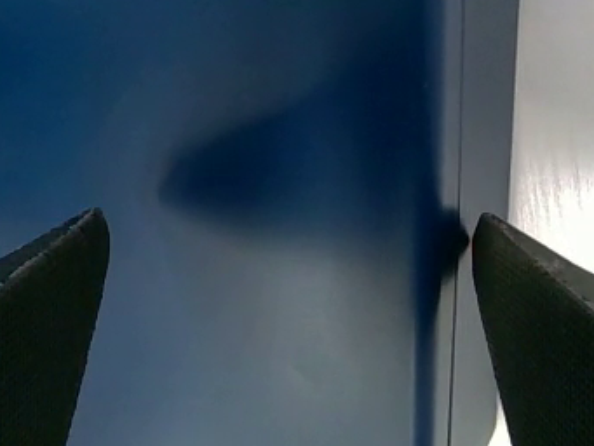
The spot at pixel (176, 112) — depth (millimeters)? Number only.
148
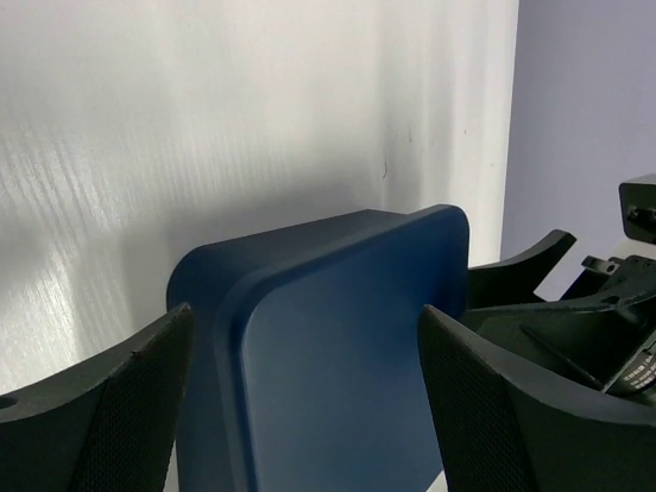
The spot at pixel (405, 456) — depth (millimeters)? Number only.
266
